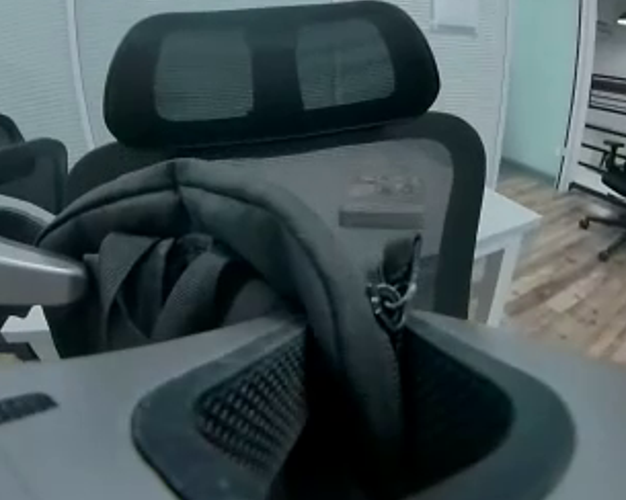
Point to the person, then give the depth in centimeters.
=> I can't spot any person.
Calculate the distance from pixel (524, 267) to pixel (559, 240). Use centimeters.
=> ~44.0 centimetres
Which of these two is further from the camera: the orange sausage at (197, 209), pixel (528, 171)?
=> I can't answer that: there isn't an orange sausage in the photo.
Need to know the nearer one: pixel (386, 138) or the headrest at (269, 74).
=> the headrest at (269, 74)
